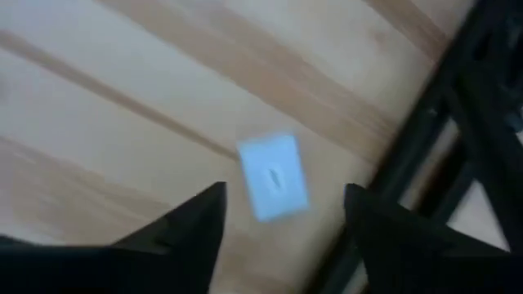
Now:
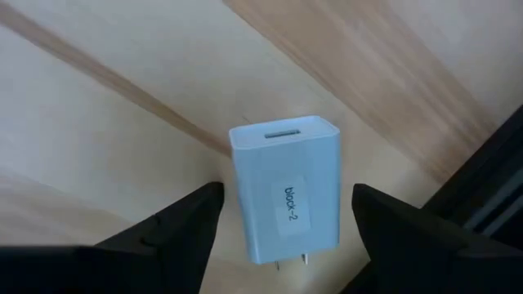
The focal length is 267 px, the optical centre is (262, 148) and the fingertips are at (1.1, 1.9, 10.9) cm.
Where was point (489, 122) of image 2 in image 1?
[392, 122]
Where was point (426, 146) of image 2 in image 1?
[358, 143]
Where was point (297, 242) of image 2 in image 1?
[286, 204]
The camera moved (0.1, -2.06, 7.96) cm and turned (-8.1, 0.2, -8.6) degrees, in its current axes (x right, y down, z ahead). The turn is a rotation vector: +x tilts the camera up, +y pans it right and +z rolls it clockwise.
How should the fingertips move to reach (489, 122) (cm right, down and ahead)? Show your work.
Match in image 1: (392, 122)
Lens distortion: small
With the camera's turn undone = (392, 122) rotated by (8.1, -0.2, 8.6) degrees = (399, 104)
Parallax in x = 399 - 489 = -90 px
Pixels from centre = 399 - 262 = 137 px
Depth = (focal length * move right - pixels from centre * move ahead) / parallax = (267 * 0.1 - 137 * 7.96) / (-90) = (26.7 - 1090.52) / (-90) = -1063.82 / (-90) = 11.8 cm
Right of the camera ≈ 10.2 cm
Down from the camera ≈ -1.2 cm
Offset = (right, down, depth) - fingertips = (10.2, -1.2, 11.8) - (1.1, 1.9, 10.9) = (9.1, -3.1, 0.9) cm
If I closed now, would that point be between the fingertips? no
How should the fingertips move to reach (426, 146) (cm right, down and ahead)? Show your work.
Match in image 1: (358, 143)
Lens distortion: small
With the camera's turn undone = (358, 143) rotated by (8.1, -0.2, 8.6) degrees = (360, 120)
Parallax in x = 360 - 426 = -66 px
Pixels from centre = 360 - 262 = 98 px
Depth = (focal length * move right - pixels from centre * move ahead) / parallax = (267 * 0.1 - 98 * 7.96) / (-66) = (26.7 - 780.08) / (-66) = -753.38 / (-66) = 11.4 cm
Right of the camera = (x - centre x) * depth / focal length = (426 - 262) * 11.4 / 267 = 7.0 cm
Down from the camera = (y - centre y) * depth / focal length = (146 - 148) * 11.4 / 267 = -0.1 cm
Offset = (right, down, depth) - fingertips = (7.0, -0.1, 11.4) - (1.1, 1.9, 10.9) = (5.9, -2.0, 0.5) cm
If I closed now, would that point be between the fingertips? no
